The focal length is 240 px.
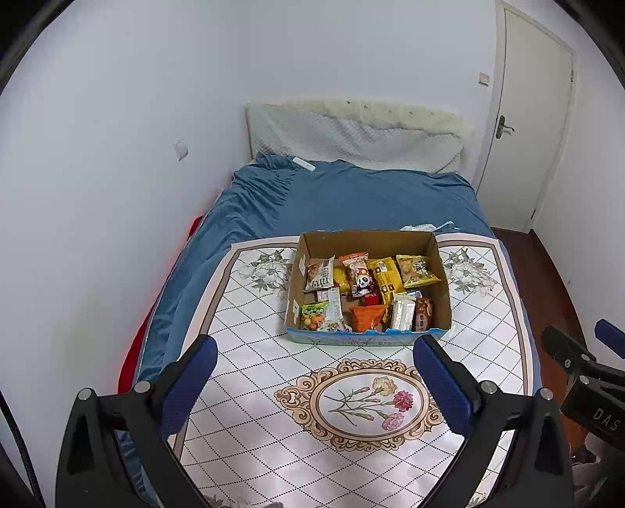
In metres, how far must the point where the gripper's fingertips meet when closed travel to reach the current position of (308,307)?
0.41

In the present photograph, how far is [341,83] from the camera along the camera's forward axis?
3.753 ft

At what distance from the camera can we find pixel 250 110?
128.9 centimetres

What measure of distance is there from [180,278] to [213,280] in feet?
1.12

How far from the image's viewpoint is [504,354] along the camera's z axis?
15.04 inches

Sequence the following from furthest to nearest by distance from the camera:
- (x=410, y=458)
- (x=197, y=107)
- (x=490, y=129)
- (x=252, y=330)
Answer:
(x=490, y=129)
(x=197, y=107)
(x=252, y=330)
(x=410, y=458)

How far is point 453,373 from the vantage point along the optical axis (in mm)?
72

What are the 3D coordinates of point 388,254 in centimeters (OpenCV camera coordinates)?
(18.8, -2.1, 58.6)

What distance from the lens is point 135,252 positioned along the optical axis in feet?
2.19

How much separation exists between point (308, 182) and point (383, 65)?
2.902 ft

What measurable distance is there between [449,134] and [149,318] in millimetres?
1830

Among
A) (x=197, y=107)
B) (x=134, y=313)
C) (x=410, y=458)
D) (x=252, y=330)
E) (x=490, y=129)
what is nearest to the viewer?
(x=410, y=458)

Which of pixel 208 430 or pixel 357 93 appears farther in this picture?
pixel 357 93

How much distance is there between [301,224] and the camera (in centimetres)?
106.0

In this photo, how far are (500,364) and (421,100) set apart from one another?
57.29 inches

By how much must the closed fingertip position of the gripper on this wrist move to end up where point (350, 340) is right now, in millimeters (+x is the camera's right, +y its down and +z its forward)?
(71, 118, 323)

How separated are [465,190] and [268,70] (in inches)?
55.39

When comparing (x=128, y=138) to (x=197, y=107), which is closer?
(x=128, y=138)

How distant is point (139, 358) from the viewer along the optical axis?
607 mm

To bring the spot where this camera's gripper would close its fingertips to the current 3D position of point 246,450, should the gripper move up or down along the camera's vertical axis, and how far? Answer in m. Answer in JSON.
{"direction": "down", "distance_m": 0.308}

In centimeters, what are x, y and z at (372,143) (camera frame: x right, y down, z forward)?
(36.4, -74.1, 132.8)

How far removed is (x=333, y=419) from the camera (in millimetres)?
394

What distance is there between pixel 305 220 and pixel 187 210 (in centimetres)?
54.6

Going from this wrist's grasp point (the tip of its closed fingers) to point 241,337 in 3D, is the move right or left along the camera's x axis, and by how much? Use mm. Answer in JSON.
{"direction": "left", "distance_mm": 157}

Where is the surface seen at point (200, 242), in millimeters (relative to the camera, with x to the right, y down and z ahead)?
(-482, -84, 940)

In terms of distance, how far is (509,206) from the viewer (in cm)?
149.6

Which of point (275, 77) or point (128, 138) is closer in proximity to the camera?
point (128, 138)
